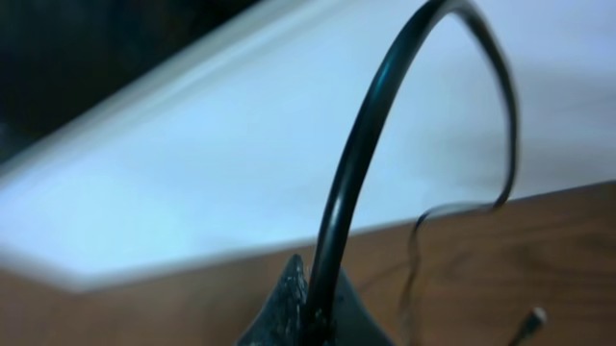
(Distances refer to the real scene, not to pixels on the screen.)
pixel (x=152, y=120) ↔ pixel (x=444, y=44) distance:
35 centimeters.
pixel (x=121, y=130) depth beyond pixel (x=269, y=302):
35 centimeters.
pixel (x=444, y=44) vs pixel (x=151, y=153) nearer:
Pixel (x=444, y=44).
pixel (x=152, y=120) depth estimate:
40 centimeters.
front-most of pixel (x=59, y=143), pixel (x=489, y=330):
Pixel (x=489, y=330).
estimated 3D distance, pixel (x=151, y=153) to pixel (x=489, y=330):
50 centimeters.
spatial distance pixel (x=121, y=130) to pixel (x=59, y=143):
14 centimeters.
